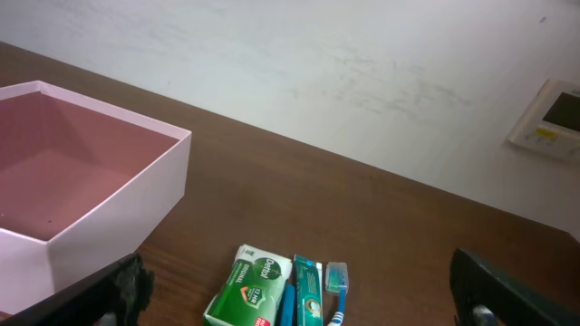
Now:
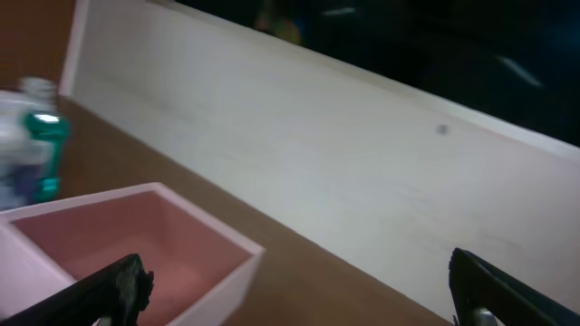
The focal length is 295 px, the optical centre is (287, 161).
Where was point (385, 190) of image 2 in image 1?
[321, 56]
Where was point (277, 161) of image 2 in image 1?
[199, 44]
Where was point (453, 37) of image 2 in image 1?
out of view
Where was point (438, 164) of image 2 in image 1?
[373, 16]
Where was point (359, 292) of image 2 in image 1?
[307, 163]
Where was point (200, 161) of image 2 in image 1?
[109, 61]
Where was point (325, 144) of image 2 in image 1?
[249, 12]
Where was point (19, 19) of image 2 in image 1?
out of view
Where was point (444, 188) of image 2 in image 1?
[381, 43]
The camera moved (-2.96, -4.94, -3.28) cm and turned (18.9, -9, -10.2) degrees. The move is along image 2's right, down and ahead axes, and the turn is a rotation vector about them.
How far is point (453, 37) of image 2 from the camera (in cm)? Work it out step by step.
In image 1: out of view, so can't triangulate
Depth by eye ~ 59.0 cm
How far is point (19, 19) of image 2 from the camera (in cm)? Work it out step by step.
In image 1: out of view, so can't triangulate
Depth by eye ~ 77.4 cm
